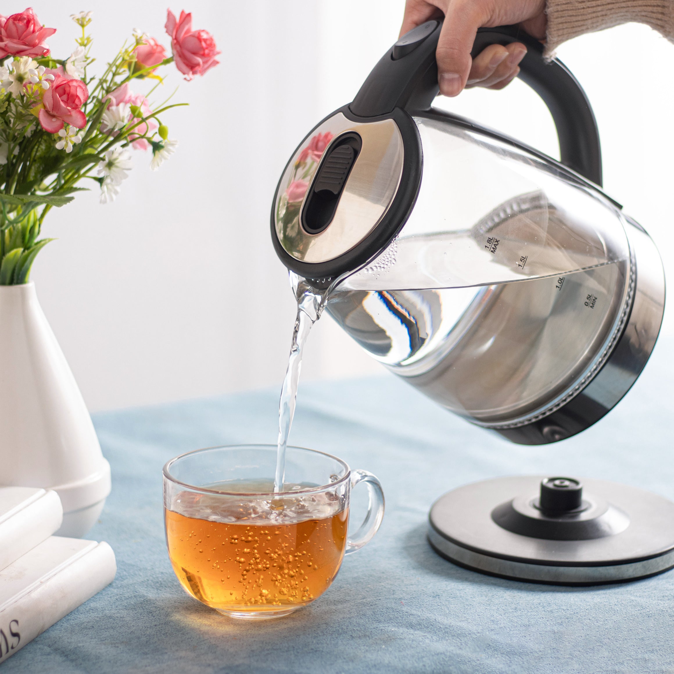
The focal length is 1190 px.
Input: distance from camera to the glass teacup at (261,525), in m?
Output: 0.599 meters
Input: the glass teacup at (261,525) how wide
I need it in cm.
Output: 11.2 centimeters
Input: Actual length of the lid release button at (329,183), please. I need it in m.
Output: 0.058 meters
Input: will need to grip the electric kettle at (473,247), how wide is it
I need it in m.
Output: 0.231 meters
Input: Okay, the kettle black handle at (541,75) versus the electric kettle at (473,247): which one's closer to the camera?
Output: the electric kettle
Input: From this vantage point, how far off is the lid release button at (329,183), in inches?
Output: 24.9 inches
